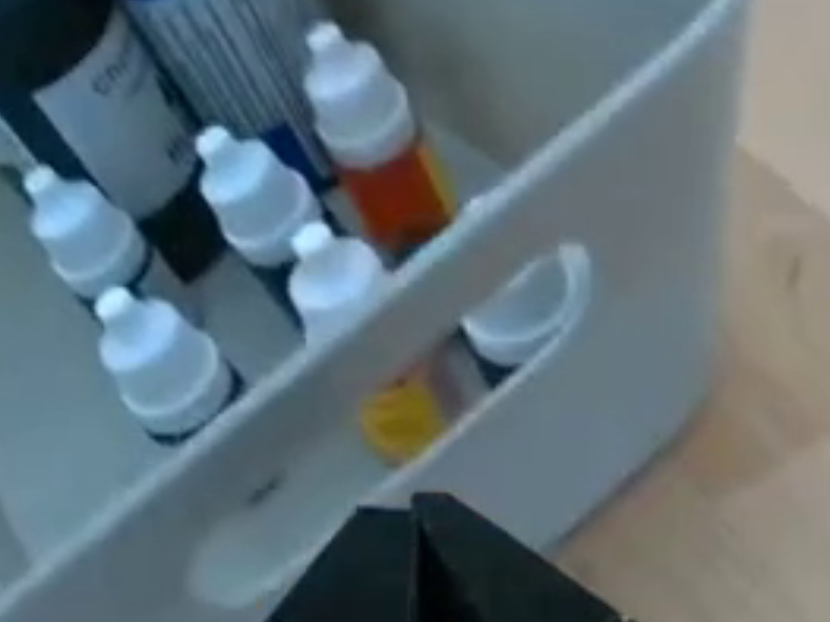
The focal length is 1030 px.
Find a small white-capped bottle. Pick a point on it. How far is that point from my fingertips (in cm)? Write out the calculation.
Where the fingertips would meet: pixel (410, 529), depth ≈ 10.9 cm
Small white-capped bottle: pixel (86, 228), depth ≈ 18.7 cm
Forward = object depth - fingertip depth = 18.7 - 10.9 = 7.8 cm
Right of the fingertips ≈ -5.1 cm
Down from the fingertips ≈ -4.2 cm
Distance = √(forward² + right² + down²) = √(7.8² + (-5.1)² + (-4.2)²) = 10.2 cm
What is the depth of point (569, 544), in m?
0.163
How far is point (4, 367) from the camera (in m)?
0.232
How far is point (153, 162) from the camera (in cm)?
19.7
